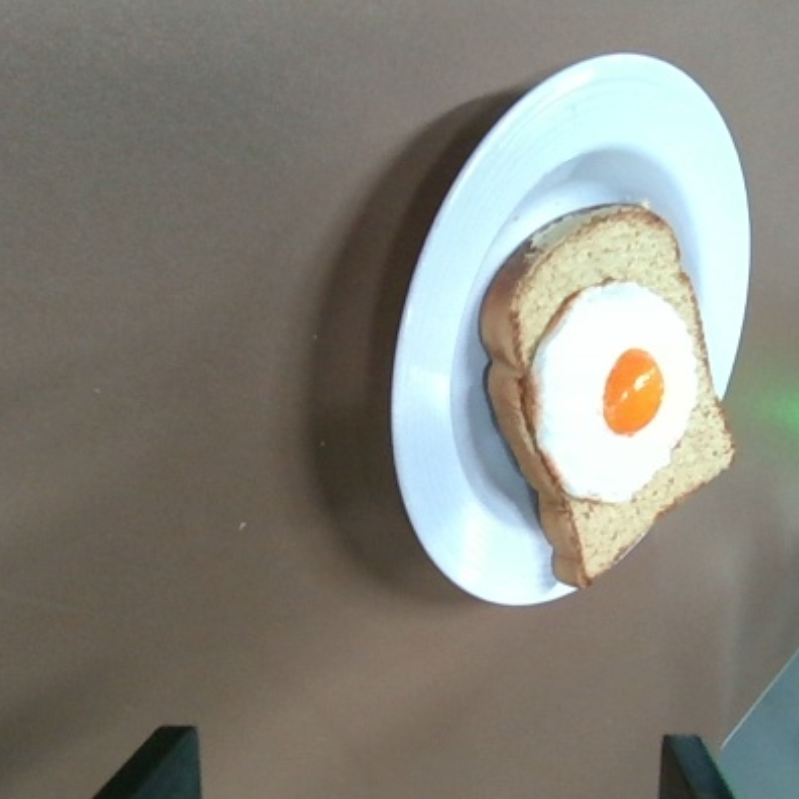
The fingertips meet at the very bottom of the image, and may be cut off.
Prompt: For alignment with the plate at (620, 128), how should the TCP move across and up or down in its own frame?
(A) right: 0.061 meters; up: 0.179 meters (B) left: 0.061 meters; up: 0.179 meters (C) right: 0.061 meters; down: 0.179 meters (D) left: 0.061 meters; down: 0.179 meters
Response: (A) right: 0.061 meters; up: 0.179 meters

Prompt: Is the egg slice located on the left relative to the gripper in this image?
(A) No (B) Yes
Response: (A) No

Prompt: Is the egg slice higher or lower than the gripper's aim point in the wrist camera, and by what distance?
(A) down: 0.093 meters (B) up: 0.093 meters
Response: (B) up: 0.093 meters

